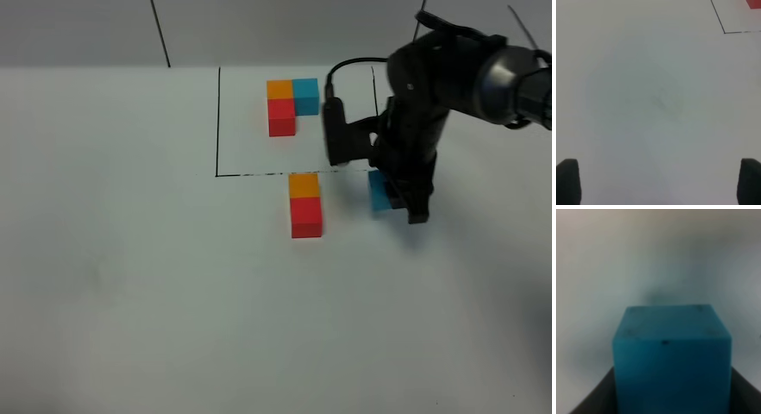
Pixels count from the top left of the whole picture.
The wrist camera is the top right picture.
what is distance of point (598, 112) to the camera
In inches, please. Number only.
13.2
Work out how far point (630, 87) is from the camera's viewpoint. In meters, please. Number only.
0.359
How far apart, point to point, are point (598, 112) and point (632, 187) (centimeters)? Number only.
10.7
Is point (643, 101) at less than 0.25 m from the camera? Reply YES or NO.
NO.
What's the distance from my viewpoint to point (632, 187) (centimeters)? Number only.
28.3
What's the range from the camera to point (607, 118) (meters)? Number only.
0.330
